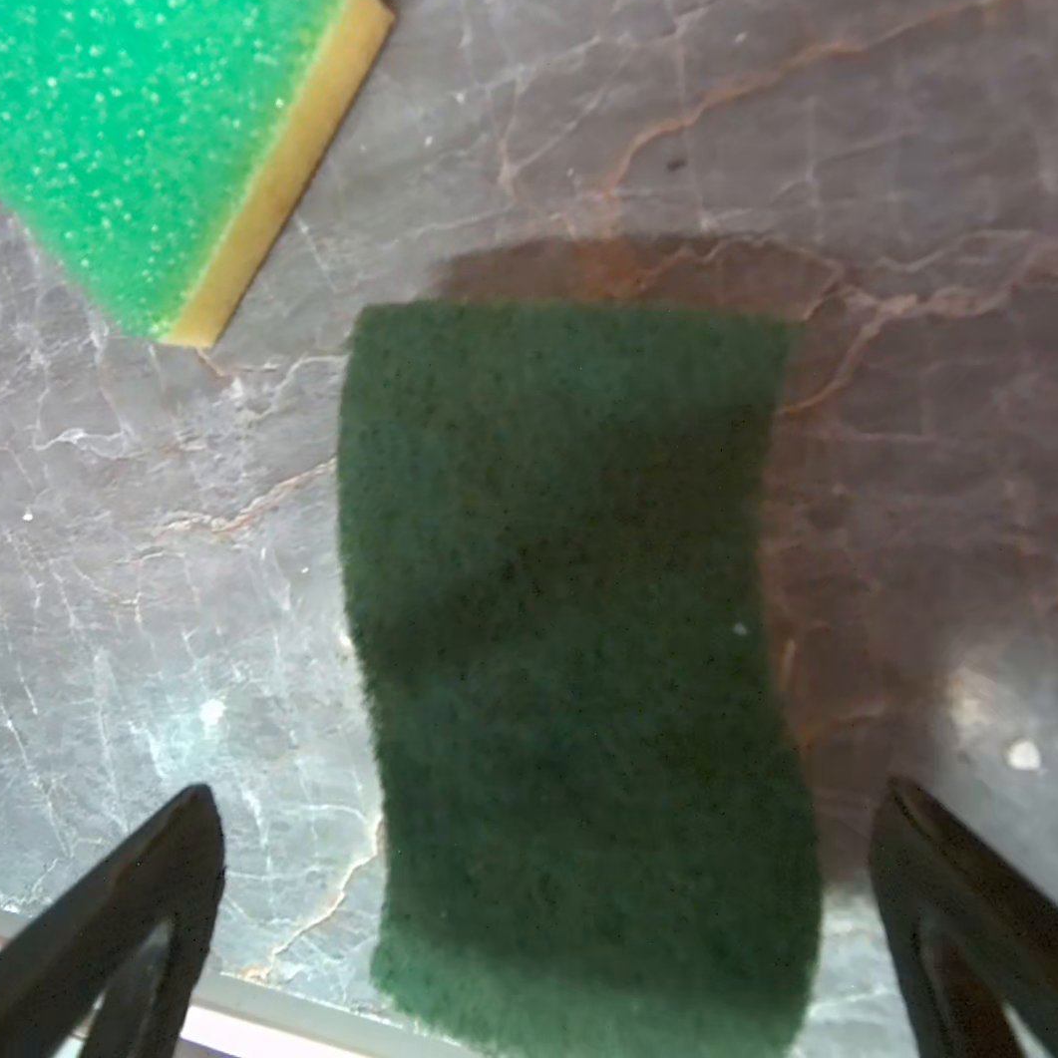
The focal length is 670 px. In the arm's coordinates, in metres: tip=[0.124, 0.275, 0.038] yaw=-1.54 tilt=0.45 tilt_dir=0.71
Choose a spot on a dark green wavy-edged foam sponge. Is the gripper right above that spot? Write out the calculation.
Dark green wavy-edged foam sponge: pixel (599, 823)
Where the gripper would land: (555, 798)
Offset right in the picture ≈ 0.007 m
Offset up in the picture ≈ -0.002 m
Picture right, in the arm's axes = (cos(yaw), sin(yaw)) = (cos(-1.54), sin(-1.54)) = (0.031, -1.000)
Picture up, in the arm's axes = (-sin(yaw), cos(yaw)) = (1.000, 0.031)
Move = offset right × picture right + offset up × picture up = 0.007 × (0.031, -1.000) + (-0.002) × (1.000, 0.031) = (-0.002, -0.007) m
New position = tip + move = (0.124, 0.275) + (-0.002, -0.007) = (0.122, 0.268) m
Length of the move = √((-0.002)² + (-0.007)²) = 0.007 m
Lined up (within 0.02 m)? 0.007 < 0.02, so yes
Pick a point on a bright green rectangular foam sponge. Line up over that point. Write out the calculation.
Bright green rectangular foam sponge: pixel (108, 21)
Where the gripper would land: (555, 798)
Offset right in the picture ≈ -0.077 m
Offset up in the picture ≈ 0.113 m
Picture right, in the arm's axes = (cos(yaw), sin(yaw)) = (cos(-1.54), sin(-1.54)) = (0.031, -1.000)
Picture up, in the arm's axes = (-sin(yaw), cos(yaw)) = (1.000, 0.031)
Move = offset right × picture right + offset up × picture up = -0.077 × (0.031, -1.000) + 0.113 × (1.000, 0.031) = (0.111, 0.081) m
New position = tip + move = (0.124, 0.275) + (0.111, 0.081) = (0.235, 0.356) m
Length of the move = √(0.111² + 0.081²) = 0.137 m
Lined up to begin with (within 0.02 m)? 0.137 ≥ 0.02, so no
